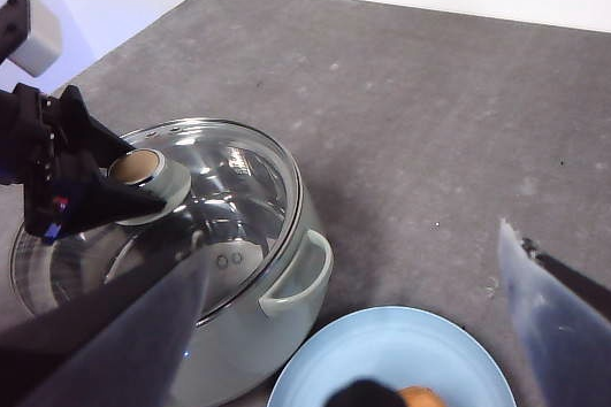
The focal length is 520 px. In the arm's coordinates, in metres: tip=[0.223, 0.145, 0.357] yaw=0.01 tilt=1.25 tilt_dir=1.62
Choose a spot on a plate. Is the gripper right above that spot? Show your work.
Plate: at (326, 378)
Spot straight below the gripper: below the image
Error right in the image ≈ -0.060 m
Error up in the image ≈ 0.132 m
Image right, in the arm's axes = (cos(yaw), sin(yaw)) = (cos(0.01), sin(0.01)) = (1.000, 0.010)
Image up, in the arm's axes = (-sin(yaw), cos(yaw)) = (-0.010, 1.000)
Move = error right × image right + error up × image up = -0.060 × (1.000, 0.010) + 0.132 × (-0.010, 1.000) = (-0.061, 0.131) m
Target = tip + move = (0.223, 0.145) + (-0.061, 0.131) = (0.162, 0.276) m
Distance to move = √((-0.061)² + 0.131²) = 0.145 m
Lined up (within 0.02 m)? 0.145 ≥ 0.02, so no
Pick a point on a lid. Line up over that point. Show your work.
Lid: at (245, 184)
Spot straight below the gripper: below the image
Error right in the image ≈ -0.145 m
Error up in the image ≈ 0.307 m
Image right, in the arm's axes = (cos(yaw), sin(yaw)) = (cos(0.01), sin(0.01)) = (1.000, 0.010)
Image up, in the arm's axes = (-sin(yaw), cos(yaw)) = (-0.010, 1.000)
Move = error right × image right + error up × image up = -0.145 × (1.000, 0.010) + 0.307 × (-0.010, 1.000) = (-0.148, 0.306) m
Target = tip + move = (0.223, 0.145) + (-0.148, 0.306) = (0.075, 0.451) m
Distance to move = √((-0.148)² + 0.306²) = 0.340 m
Lined up before the move (within 0.02 m)? 0.340 ≥ 0.02, so no
